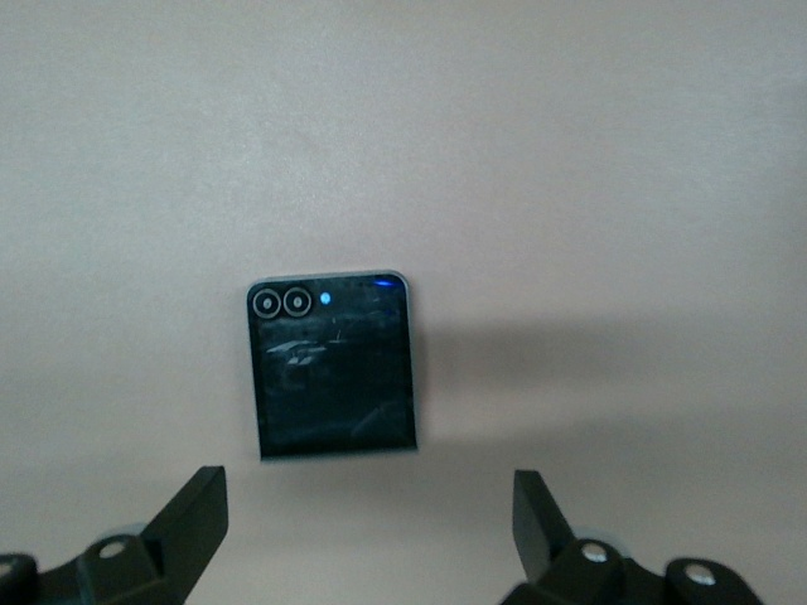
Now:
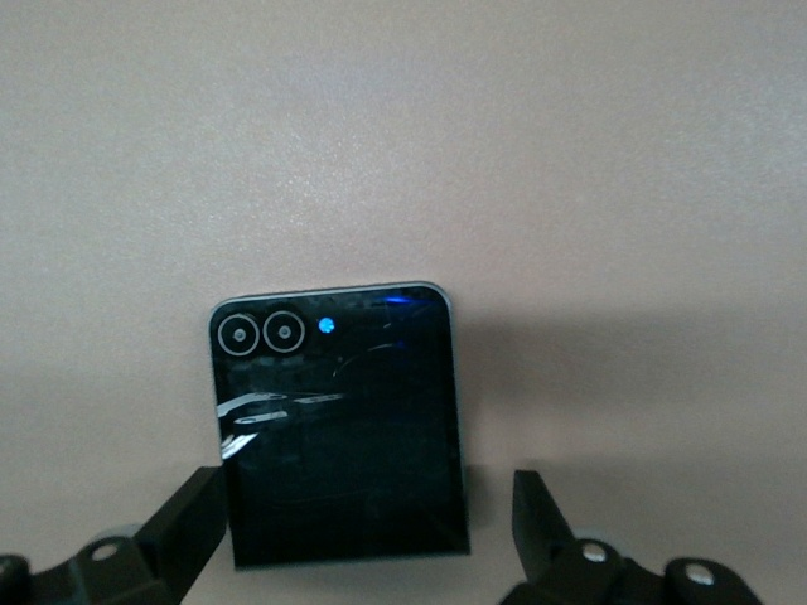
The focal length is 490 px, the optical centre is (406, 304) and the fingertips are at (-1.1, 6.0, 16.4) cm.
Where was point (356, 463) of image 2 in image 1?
[344, 392]
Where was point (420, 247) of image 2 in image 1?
[389, 247]
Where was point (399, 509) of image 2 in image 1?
[371, 423]
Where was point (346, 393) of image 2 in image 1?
[337, 345]
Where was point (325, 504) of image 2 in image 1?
[322, 419]
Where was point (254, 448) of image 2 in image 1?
[275, 380]
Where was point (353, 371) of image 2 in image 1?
[343, 331]
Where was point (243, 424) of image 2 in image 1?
[268, 364]
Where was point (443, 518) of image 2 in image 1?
[401, 428]
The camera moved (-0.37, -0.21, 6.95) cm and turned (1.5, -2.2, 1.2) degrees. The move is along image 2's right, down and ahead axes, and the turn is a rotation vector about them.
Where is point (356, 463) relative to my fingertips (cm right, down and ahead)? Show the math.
In image 1: (344, 392)
Lens distortion: small
Without the rotation = (344, 392) rotated by (-1.5, 2.2, -1.2) degrees = (365, 406)
Disparity in y = 406 - 463 = -57 px
Pixels from centre = 406 - 304 = 102 px
Depth = (focal length * move down - pixels from centre * move ahead) / disparity = (490 * (-0.21) - 102 * 6.95) / (-57) = (-102.9 - 708.9) / (-57) = -811.8 / (-57) = 14.2 cm
Right of the camera = (x - centre x) * depth / focal length = (356 - 406) * 14.2 / 490 = -1.4 cm
Down from the camera = (y - centre y) * depth / focal length = (463 - 304) * 14.2 / 490 = 4.6 cm
Offset = (right, down, depth) - fingertips = (-1.4, 4.6, 14.2) - (-1.1, 6.0, 16.4) = (-0.3, -1.4, -2.2) cm
Is that point where the fingertips would close? maybe
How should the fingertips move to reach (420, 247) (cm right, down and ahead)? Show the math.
In image 1: (389, 247)
Lens distortion: small
Without the rotation = (389, 247) rotated by (-1.5, 2.2, -1.2) degrees = (407, 260)
Disparity in x = 407 - 420 = -13 px
Pixels from centre = 407 - 406 = 1 px
Depth = (focal length * move right - pixels from centre * move ahead) / disparity = (490 * (-0.37) - 1 * 6.95) / (-13) = (-181.3 - 6.95) / (-13) = -188.25 / (-13) = 14.5 cm
Right of the camera = (x - centre x) * depth / focal length = (420 - 406) * 14.5 / 490 = 0.4 cm
Down from the camera = (y - centre y) * depth / focal length = (247 - 304) * 14.5 / 490 = -1.7 cm
Offset = (right, down, depth) - fingertips = (0.4, -1.7, 14.5) - (-1.1, 6.0, 16.4) = (1.5, -7.7, -1.9) cm
Is that point where the fingertips would close? no
